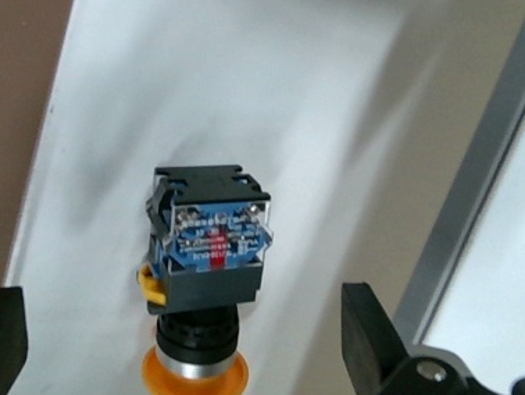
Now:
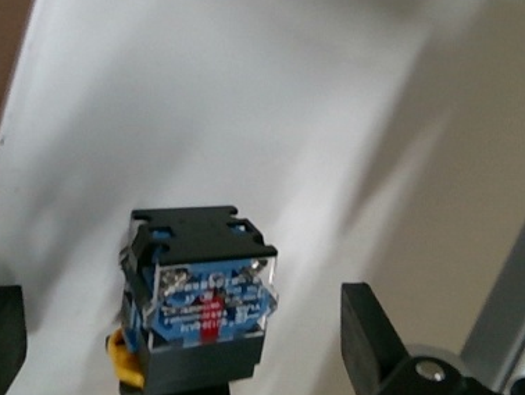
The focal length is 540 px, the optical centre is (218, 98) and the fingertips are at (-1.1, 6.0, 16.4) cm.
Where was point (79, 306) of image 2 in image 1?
[116, 246]
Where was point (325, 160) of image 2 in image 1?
[319, 126]
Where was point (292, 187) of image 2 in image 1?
[290, 149]
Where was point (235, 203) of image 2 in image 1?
[240, 162]
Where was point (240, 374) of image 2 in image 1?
[245, 298]
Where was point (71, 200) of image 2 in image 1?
[106, 159]
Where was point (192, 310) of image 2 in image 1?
[202, 242]
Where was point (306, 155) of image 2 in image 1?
[301, 121]
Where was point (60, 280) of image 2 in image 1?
[99, 224]
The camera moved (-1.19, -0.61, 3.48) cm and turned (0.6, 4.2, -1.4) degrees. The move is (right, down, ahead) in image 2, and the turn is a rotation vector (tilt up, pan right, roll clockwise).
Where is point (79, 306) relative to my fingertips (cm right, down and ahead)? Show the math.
In image 1: (116, 246)
Lens distortion: small
With the camera's turn undone = (116, 246) rotated by (-0.6, -4.2, 1.4) degrees = (70, 252)
Parallax in y = 252 - 306 = -54 px
Pixels from centre = 252 - 98 = 154 px
Depth = (focal length · move down - pixels from centre · move ahead) / parallax = (540 · (-0.61) - 154 · 3.48) / (-54) = (-329.4 - 535.92) / (-54) = -865.32 / (-54) = 16.0 cm
Right of the camera = (x - centre x) · depth / focal length = (79 - 218) · 16.0 / 540 = -4.1 cm
Down from the camera = (y - centre y) · depth / focal length = (306 - 98) · 16.0 / 540 = 6.2 cm
From the fingertips = (right, down, depth) - fingertips = (-4.1, 6.2, 16.0) - (-1.1, 6.0, 16.4) = (-3.0, 0.2, -0.4) cm
Between the fingers? maybe
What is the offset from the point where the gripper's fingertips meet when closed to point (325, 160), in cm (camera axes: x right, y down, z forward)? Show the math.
In image 1: (319, 126)
Lens distortion: small
With the camera's turn undone = (319, 126) rotated by (-0.6, -4.2, 1.4) degrees = (278, 133)
Parallax in x = 278 - 325 = -47 px
Pixels from centre = 278 - 218 = 60 px
Depth = (focal length · move right - pixels from centre · move ahead) / parallax = (540 · (-1.19) - 60 · 3.48) / (-47) = (-642.6 - 208.8) / (-47) = -851.4 / (-47) = 18.1 cm
Right of the camera = (x - centre x) · depth / focal length = (325 - 218) · 18.1 / 540 = 3.6 cm
Down from the camera = (y - centre y) · depth / focal length = (160 - 98) · 18.1 / 540 = 2.1 cm
From the fingertips = (right, down, depth) - fingertips = (3.6, 2.1, 18.1) - (-1.1, 6.0, 16.4) = (4.7, -3.9, 1.7) cm
Between the fingers? no
